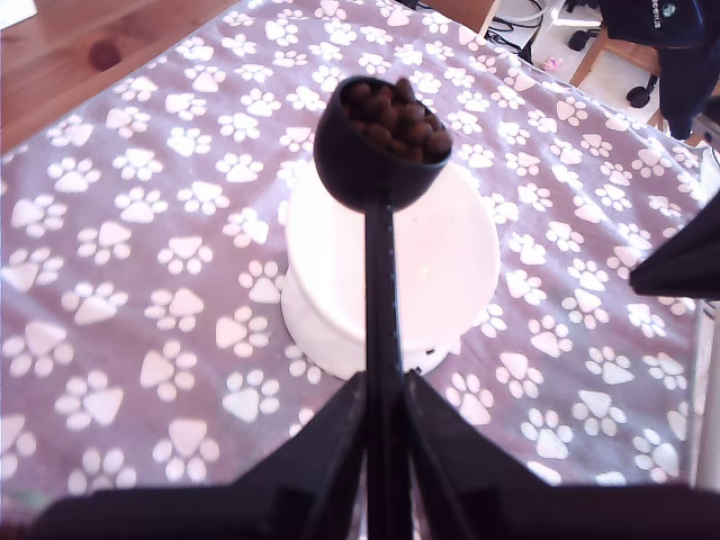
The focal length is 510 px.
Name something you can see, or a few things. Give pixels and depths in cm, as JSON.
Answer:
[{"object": "table", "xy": [79, 45], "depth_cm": 43.5}, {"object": "kibble", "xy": [394, 111], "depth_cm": 17.3}, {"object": "scoop", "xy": [383, 140], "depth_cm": 16.5}]

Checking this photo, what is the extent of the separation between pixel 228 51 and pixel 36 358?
12.55 inches

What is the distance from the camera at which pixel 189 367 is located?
0.962ft

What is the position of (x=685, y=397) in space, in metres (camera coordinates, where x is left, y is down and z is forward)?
(-0.220, 0.084, 0.354)

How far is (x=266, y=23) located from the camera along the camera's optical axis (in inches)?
19.81

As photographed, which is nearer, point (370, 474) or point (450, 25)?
point (370, 474)

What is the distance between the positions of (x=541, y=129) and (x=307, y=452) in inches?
18.99

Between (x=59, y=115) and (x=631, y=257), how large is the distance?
1.522 feet

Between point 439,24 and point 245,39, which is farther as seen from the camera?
point 439,24

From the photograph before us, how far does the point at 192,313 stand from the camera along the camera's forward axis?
314 mm

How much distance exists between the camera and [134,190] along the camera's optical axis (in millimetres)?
357

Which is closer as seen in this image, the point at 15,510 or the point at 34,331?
the point at 15,510

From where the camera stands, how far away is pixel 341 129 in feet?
0.525

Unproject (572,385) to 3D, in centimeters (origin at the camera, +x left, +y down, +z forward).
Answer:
(-13.7, 7.3, 34.2)

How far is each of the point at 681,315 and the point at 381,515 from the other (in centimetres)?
38.6

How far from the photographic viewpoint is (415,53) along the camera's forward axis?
532mm

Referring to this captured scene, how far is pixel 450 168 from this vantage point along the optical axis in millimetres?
316

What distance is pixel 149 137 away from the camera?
15.27 inches
